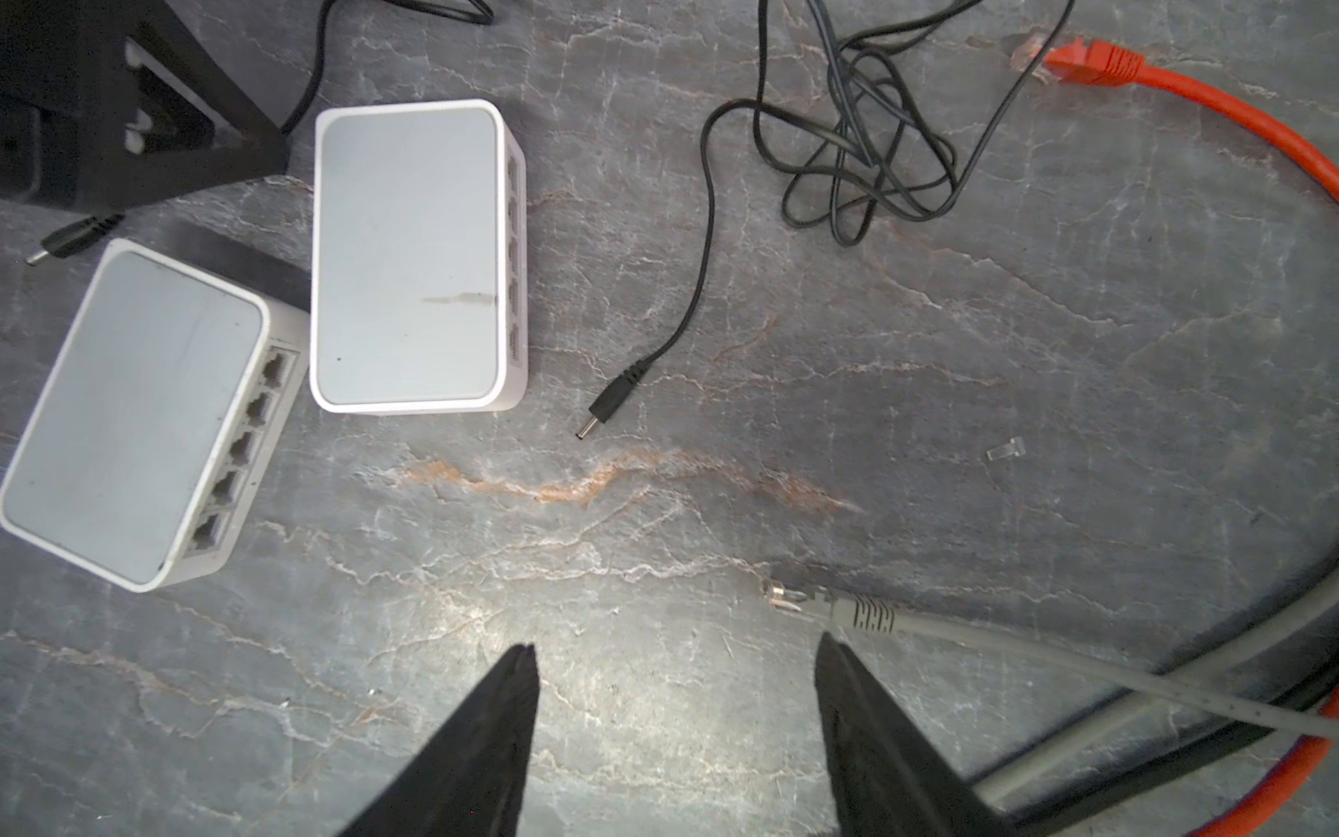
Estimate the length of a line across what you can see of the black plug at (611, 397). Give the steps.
True span ≈ 3.7 cm
Endpoints: (577, 437), (644, 360)
Apparent span = √((644 - 577)² + (437 - 360)²) = 102 px
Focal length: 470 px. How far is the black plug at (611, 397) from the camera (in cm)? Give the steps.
Distance from the camera = focal length × true span / apparent span = 470 × 3.7 / 102 = 17.0 cm
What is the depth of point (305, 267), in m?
0.190
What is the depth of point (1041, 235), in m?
0.181
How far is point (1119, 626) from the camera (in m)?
0.170
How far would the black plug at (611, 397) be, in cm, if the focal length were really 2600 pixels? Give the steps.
Distance from the camera = focal length × true span / apparent span = 2600 × 3.7 / 102 = 94.3 cm
